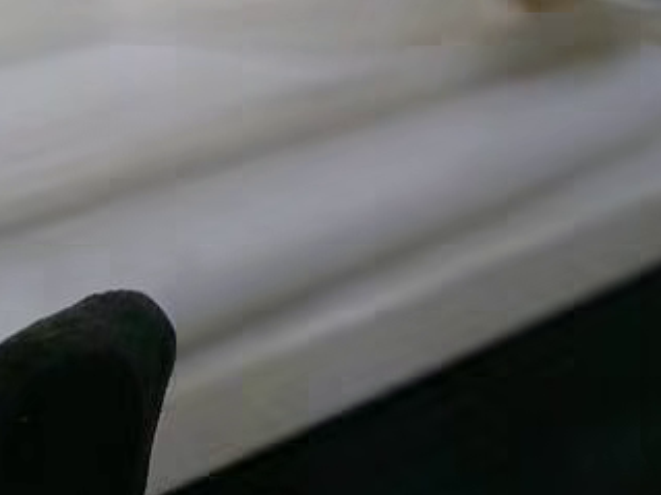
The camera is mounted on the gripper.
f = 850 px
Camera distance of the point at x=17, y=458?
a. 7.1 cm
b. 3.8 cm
a.
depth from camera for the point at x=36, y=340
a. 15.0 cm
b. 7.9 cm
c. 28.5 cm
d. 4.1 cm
b.
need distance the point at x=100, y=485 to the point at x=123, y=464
0.5 cm
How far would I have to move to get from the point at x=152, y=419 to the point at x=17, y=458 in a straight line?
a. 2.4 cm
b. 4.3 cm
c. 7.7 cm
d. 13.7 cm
a.
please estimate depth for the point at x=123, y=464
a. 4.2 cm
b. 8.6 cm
b.
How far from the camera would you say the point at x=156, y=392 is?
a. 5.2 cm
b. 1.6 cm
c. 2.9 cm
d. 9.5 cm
d.
